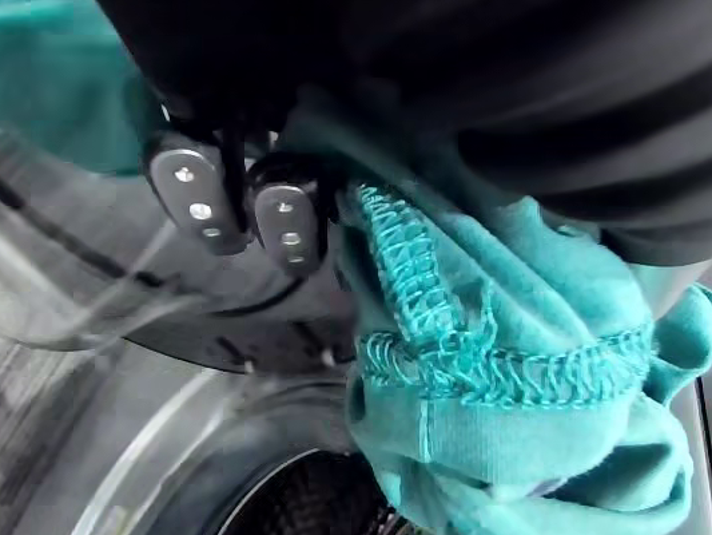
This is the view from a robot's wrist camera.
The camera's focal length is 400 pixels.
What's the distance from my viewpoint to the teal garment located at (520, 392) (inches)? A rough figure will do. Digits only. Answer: 3
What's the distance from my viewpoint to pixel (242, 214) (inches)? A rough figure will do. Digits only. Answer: 4
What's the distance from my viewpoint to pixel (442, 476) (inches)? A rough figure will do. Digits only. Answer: 3
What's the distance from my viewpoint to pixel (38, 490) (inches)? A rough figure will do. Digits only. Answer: 20
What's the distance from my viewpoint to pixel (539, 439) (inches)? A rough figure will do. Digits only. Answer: 3
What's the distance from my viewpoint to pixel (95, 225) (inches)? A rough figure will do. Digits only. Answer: 9
